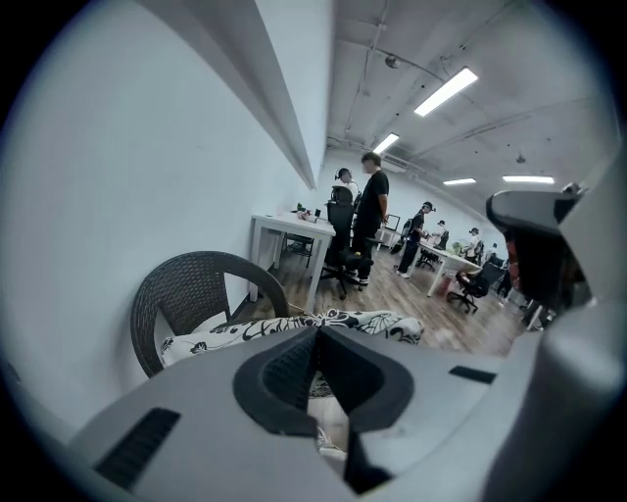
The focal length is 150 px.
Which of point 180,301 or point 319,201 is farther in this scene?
point 319,201

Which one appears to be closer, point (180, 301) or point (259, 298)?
point (180, 301)

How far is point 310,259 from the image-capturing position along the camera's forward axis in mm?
2447

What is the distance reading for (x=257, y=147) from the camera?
2.574 feet

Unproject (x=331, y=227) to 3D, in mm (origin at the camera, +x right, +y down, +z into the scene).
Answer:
(136, -210, 1263)

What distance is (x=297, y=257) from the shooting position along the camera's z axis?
8.185 feet

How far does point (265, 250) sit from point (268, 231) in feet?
1.259

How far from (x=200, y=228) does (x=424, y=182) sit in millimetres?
6209

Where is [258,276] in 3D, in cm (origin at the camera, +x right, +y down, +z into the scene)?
(-25.4, 10.9, 62.4)

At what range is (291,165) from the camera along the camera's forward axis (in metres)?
1.681

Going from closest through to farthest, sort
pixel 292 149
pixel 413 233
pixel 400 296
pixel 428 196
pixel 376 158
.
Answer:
pixel 292 149, pixel 376 158, pixel 400 296, pixel 413 233, pixel 428 196

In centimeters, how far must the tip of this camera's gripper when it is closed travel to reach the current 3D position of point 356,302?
169.0

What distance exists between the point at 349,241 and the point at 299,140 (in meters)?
1.155

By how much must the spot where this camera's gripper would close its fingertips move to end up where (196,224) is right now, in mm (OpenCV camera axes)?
(-483, -166, 383)

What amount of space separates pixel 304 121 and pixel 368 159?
106.4cm

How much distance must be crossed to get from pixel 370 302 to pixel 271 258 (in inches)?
52.70

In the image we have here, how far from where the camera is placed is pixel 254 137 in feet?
2.327

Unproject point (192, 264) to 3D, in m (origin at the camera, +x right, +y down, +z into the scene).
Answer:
(-0.443, 0.043, 0.443)

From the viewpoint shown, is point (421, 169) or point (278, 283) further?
point (421, 169)

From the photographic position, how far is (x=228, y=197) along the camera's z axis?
2.206 feet

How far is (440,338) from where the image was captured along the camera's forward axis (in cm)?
120.9

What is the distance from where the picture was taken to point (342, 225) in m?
1.492

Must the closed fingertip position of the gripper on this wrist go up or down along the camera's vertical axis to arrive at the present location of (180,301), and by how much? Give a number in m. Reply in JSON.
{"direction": "down", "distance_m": 0.111}

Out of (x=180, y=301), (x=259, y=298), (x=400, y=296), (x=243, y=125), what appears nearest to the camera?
(x=180, y=301)

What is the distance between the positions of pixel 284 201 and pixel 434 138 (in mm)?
4227

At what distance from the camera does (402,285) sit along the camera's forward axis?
2402mm

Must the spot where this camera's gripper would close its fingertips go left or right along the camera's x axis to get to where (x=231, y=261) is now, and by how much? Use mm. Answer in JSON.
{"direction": "left", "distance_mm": 358}
